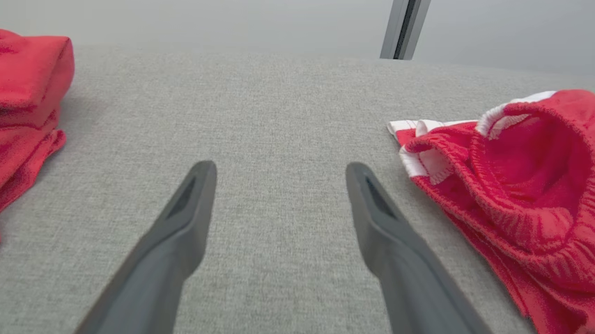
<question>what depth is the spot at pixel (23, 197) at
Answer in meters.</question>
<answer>Approximately 0.193 m</answer>
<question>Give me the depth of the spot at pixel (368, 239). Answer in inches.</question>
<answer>Approximately 3.4 in</answer>
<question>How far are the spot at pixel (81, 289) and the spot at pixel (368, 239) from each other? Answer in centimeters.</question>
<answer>Approximately 14.1 cm</answer>
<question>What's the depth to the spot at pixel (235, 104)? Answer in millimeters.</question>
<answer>Approximately 281 mm</answer>
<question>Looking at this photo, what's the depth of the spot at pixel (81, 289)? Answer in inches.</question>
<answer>Approximately 6.1 in</answer>
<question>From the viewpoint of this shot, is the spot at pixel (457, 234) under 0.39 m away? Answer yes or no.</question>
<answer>Yes</answer>
